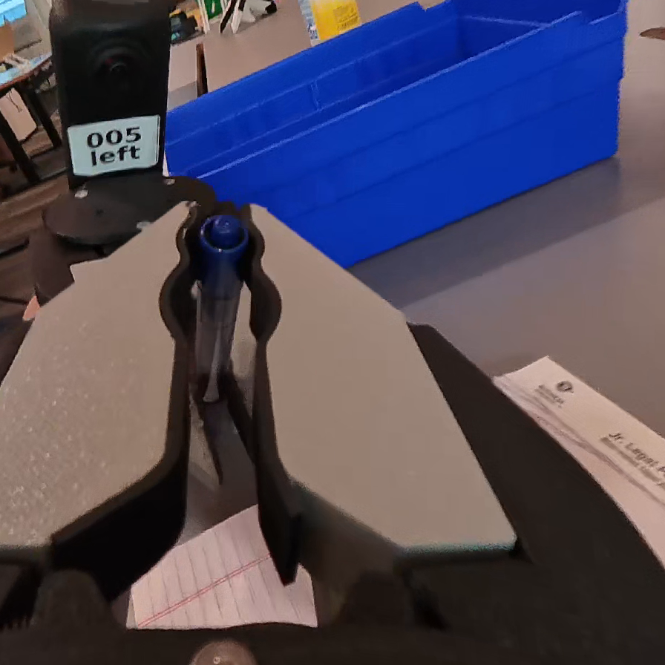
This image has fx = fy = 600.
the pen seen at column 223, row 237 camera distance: 125 millimeters
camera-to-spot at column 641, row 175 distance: 392 millimeters
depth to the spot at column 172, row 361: 86 millimeters
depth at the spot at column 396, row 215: 388 millimeters
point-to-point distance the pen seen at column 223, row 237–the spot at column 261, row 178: 224 millimeters
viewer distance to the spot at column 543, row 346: 301 millimeters
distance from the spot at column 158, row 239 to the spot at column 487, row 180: 322 millimeters
